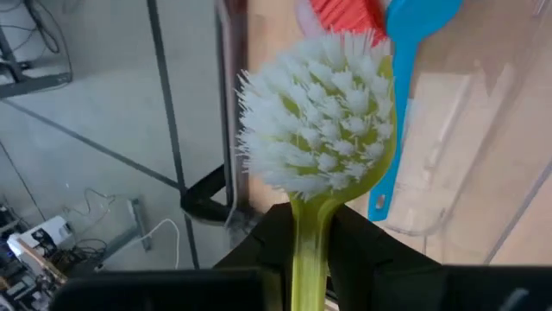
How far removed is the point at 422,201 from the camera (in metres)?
0.235

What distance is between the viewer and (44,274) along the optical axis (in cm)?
199.2

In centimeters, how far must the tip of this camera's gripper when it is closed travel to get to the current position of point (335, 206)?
3.0

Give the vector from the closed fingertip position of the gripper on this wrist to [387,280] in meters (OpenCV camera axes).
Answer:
(0.011, 0.004, -0.057)

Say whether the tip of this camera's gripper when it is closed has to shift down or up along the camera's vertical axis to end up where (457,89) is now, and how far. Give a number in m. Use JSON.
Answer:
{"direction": "up", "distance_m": 0.065}

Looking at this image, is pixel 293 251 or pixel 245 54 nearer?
pixel 293 251

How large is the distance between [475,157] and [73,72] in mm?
2541

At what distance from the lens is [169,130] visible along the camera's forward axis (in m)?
1.769

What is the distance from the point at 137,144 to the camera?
2047 mm

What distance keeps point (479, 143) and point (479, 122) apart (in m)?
0.016

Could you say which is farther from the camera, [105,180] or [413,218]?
[105,180]

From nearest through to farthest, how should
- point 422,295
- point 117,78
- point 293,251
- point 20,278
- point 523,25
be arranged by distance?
point 422,295, point 293,251, point 523,25, point 117,78, point 20,278

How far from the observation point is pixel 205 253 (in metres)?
2.293

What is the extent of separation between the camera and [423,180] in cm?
22.6

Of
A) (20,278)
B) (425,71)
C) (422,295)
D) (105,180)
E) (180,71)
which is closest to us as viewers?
(422,295)

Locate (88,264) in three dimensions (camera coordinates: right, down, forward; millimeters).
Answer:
(-1474, 826, 2146)

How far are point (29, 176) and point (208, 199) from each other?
4537 millimetres

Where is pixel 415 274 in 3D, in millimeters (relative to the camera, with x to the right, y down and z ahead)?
(22, 18, 44)

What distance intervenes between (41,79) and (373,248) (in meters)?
2.761

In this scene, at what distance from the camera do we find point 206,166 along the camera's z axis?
174.4 cm

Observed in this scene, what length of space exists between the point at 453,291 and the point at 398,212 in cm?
23.4

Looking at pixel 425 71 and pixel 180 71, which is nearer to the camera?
pixel 425 71

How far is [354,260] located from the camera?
2.71 inches

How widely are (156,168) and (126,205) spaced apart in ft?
2.807

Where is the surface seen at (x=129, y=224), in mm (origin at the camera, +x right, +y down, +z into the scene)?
(-1495, 662, 2794)

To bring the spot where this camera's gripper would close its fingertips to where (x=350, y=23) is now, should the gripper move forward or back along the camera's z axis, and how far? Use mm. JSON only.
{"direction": "forward", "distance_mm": 59}

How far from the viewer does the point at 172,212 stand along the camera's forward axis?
222.1cm
